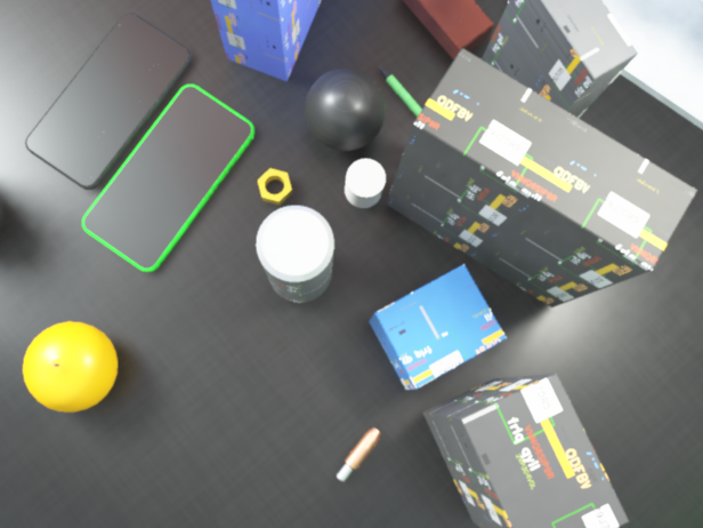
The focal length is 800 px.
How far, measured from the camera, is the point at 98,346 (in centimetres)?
60.8

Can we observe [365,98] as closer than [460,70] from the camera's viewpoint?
No

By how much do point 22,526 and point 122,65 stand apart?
1.275 feet

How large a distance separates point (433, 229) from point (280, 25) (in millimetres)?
206

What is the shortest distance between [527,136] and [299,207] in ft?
0.530

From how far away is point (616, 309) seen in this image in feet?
2.228

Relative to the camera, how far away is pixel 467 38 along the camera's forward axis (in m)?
0.684

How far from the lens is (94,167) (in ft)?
2.211

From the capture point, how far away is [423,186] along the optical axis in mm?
581

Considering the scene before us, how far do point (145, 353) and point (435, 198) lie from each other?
10.68 inches

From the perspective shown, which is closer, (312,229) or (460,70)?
(460,70)

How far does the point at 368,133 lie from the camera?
2.120ft

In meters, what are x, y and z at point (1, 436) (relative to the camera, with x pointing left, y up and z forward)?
(0.282, -0.139, 0.644)

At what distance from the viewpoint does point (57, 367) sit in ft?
1.940

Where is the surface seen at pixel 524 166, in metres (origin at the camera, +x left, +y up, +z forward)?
(-0.103, 0.058, 0.478)

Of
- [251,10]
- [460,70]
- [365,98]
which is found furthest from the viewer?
[365,98]

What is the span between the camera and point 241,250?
2.216 feet
